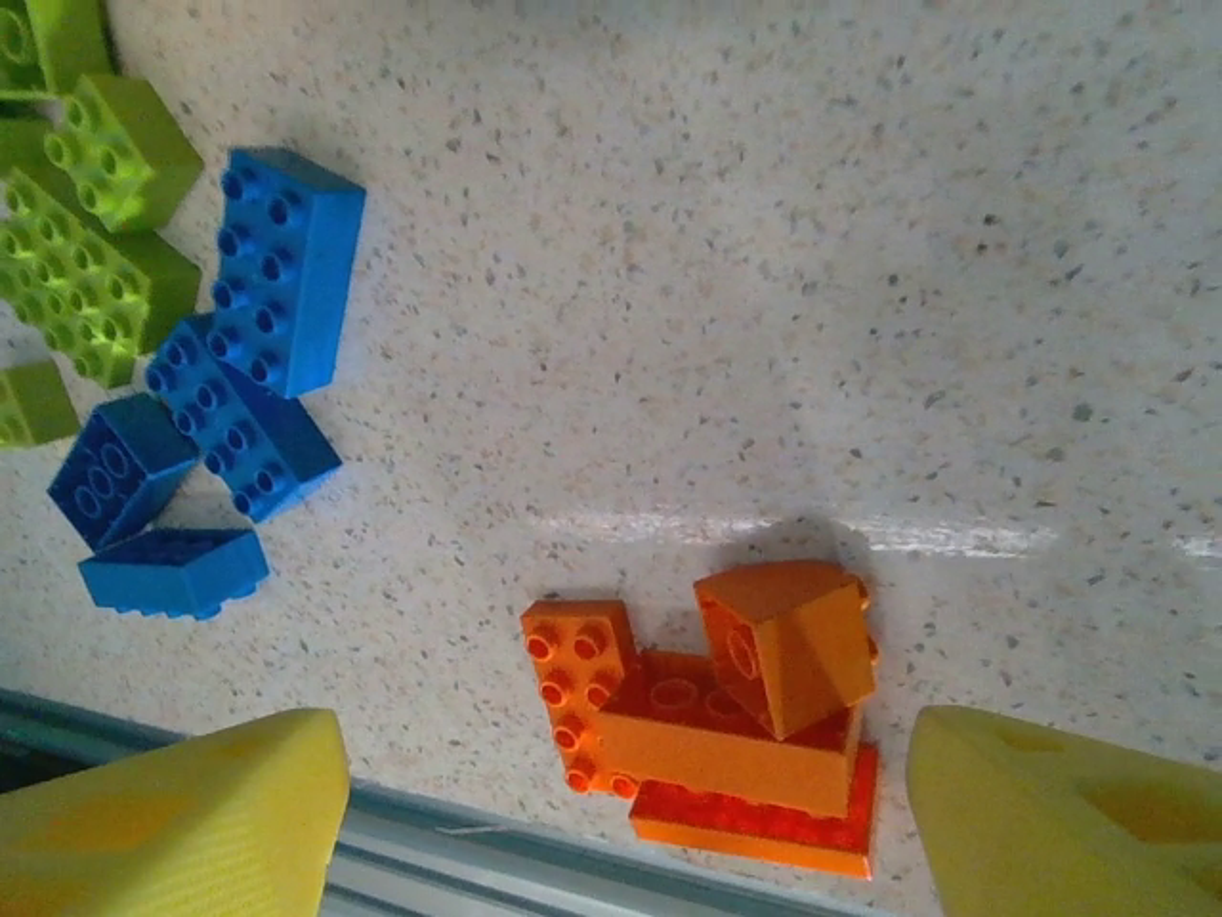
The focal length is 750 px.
<question>If the camera image is displayed rotated a half-turn, which side, left or right, would the bright orange plastic brick located at 715,822 be on relative to the blue two-by-four studded plastic brick located at 172,572?</question>
<answer>Left</answer>
<question>If the blue two-by-four studded plastic brick located at 172,572 were turned to face toward the orange lego located at 783,621, which way would it face in the image, left or right?</question>
<answer>Right</answer>
<question>If paint floods the photo upward from the bottom, does the bright orange plastic brick located at 715,822 stay clear of it longer than the orange lego located at 783,621?</question>
<answer>No</answer>
<question>Sweeping your gaze from the left side of the picture, which of the bright orange plastic brick located at 715,822 or the blue lego located at 128,459 would you notice earlier?</question>
<answer>The blue lego</answer>
<question>If someone named the wrong side of the orange lego located at 783,621 for the blue lego located at 128,459 from the camera's view, which side would a correction say: left or right?</question>
<answer>Left</answer>
